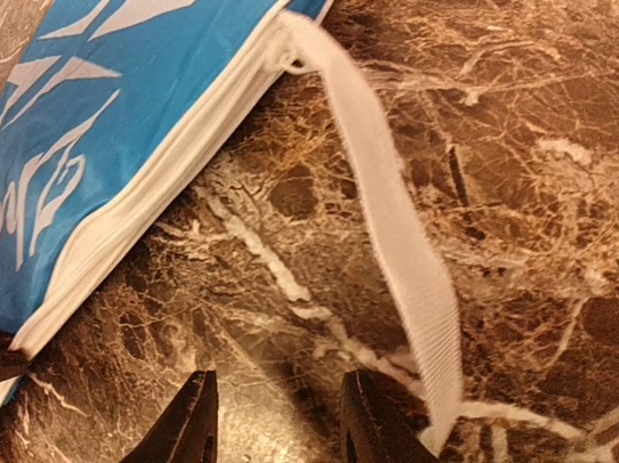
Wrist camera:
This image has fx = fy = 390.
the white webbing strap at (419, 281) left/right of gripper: right
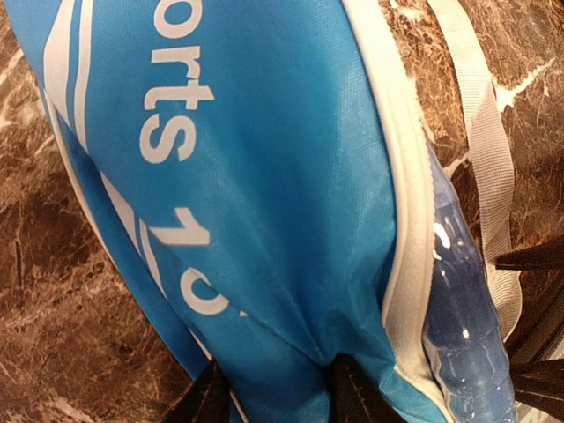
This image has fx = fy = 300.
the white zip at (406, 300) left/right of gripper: right
